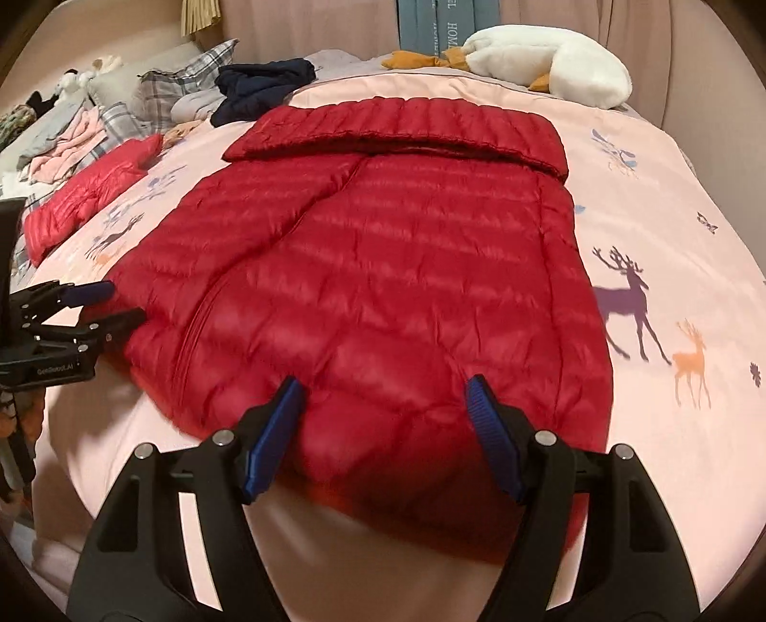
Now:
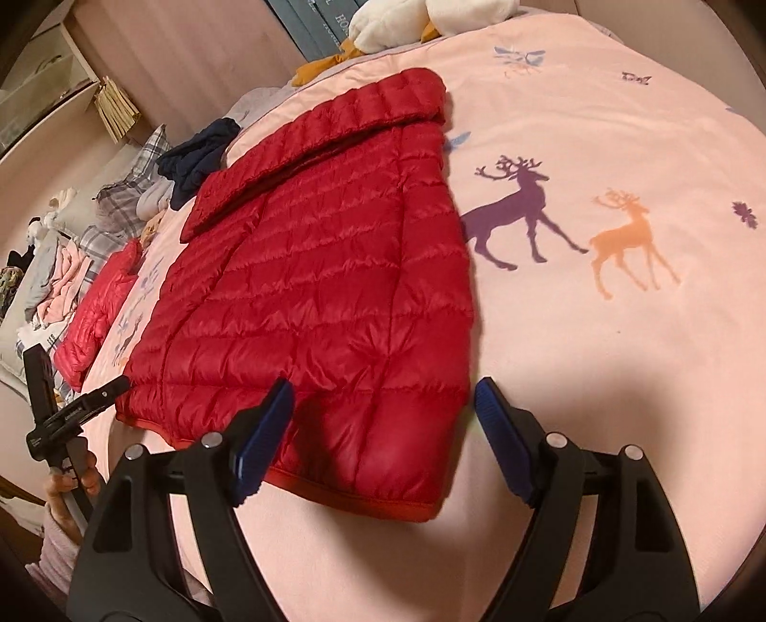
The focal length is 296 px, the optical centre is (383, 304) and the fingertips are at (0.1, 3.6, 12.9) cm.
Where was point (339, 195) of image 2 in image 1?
[474, 205]
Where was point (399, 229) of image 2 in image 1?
[547, 278]
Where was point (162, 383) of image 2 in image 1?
[187, 333]
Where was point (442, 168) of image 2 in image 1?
[573, 233]
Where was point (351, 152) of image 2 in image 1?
[481, 167]
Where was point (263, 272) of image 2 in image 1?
[377, 246]
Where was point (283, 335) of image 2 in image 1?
[421, 346]
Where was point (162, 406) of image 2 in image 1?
[173, 364]
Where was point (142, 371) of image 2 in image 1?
[139, 291]
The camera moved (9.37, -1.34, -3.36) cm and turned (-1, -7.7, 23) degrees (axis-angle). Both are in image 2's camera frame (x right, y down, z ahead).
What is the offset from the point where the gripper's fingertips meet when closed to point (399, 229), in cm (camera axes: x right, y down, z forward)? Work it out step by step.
Same point in image 1: (547, 278)
Lens distortion: too large to triangulate
Depth by eye ≈ 17.3 cm
Right of the camera = (x - centre x) × depth / focal length = (399 - 383) × 17.3 / 296 = 0.9 cm
Down from the camera = (y - centre y) × depth / focal length = (229 - 304) × 17.3 / 296 = -4.4 cm
From the fingertips = (right, down, depth) - fingertips = (0.9, -4.4, 17.3) - (0.1, 3.6, 12.9) = (0.8, -8.0, 4.4) cm
Between the fingers? no
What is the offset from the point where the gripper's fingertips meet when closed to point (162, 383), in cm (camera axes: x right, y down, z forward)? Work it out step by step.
Same point in image 1: (187, 333)
Lens distortion: too large to triangulate
Depth by eye ≈ 16.9 cm
Right of the camera ≈ -16.6 cm
Down from the camera ≈ 6.0 cm
From the fingertips = (right, down, depth) - fingertips = (-16.6, 6.0, 16.9) - (0.1, 3.6, 12.9) = (-16.7, 2.4, 4.0) cm
Between the fingers? no
